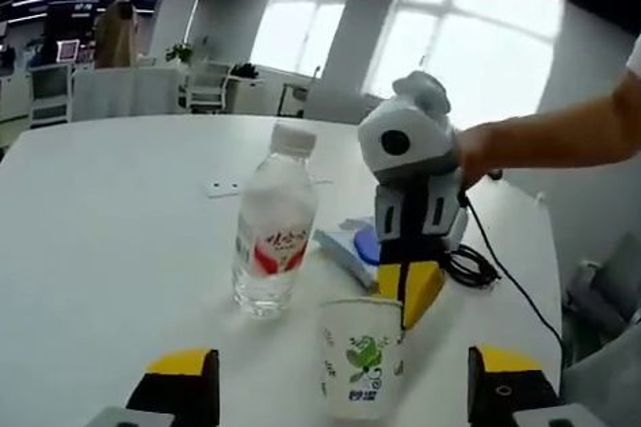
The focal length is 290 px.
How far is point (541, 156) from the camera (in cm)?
25.9
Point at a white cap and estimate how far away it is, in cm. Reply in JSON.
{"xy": [296, 141], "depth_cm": 18.7}
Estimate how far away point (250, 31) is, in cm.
381.3
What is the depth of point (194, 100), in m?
2.649
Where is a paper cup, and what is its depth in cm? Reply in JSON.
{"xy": [361, 330], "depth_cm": 17.2}
